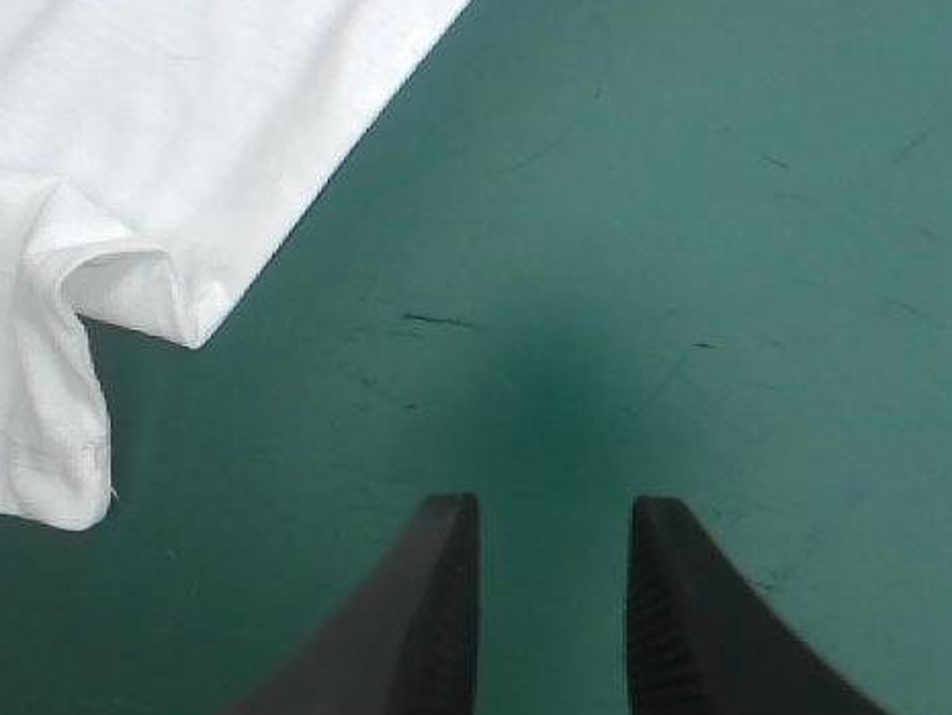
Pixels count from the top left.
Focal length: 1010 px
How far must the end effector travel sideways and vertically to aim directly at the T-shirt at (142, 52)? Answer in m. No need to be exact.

It needs 0.12 meters left and 0.04 meters up.

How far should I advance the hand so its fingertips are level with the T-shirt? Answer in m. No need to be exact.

About 0.19 meters, forward only.

